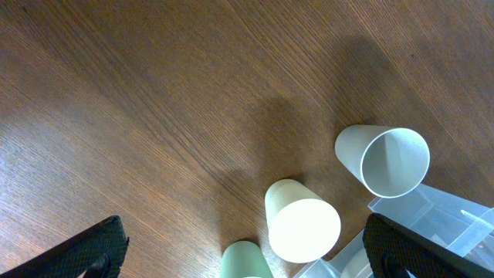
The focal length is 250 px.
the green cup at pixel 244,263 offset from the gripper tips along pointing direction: 13 centimetres.
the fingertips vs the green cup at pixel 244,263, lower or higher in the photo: Higher.
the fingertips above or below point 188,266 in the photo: Above.
